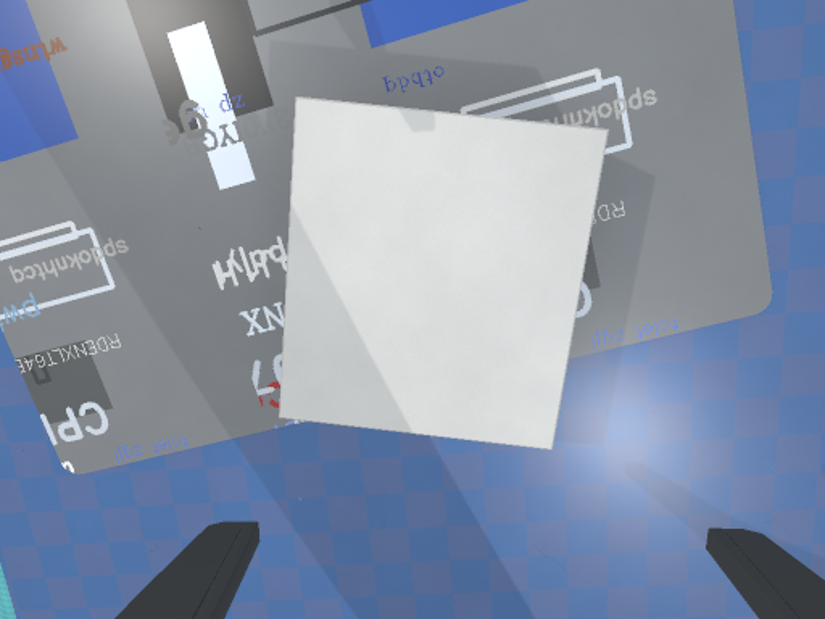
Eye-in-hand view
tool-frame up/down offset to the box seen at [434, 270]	up 2.5 centimeters
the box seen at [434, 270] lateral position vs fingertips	left 0.6 centimeters
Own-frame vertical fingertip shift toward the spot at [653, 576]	down
